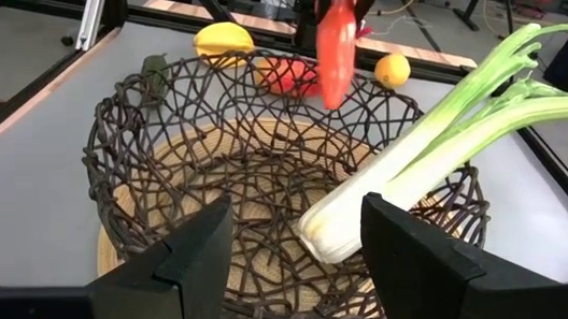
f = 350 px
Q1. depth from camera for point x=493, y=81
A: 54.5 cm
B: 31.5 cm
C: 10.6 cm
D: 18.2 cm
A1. B

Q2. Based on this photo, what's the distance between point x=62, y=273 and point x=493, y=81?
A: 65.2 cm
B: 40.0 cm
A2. B

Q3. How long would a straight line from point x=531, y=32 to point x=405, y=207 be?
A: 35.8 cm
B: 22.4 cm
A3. B

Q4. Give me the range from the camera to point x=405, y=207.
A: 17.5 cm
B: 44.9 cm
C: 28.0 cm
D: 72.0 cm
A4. C

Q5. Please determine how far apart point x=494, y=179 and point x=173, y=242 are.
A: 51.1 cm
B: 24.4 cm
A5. A

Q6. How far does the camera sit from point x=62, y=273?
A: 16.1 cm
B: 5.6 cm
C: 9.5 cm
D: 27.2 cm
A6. D

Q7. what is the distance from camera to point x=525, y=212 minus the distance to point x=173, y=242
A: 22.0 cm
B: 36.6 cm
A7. B

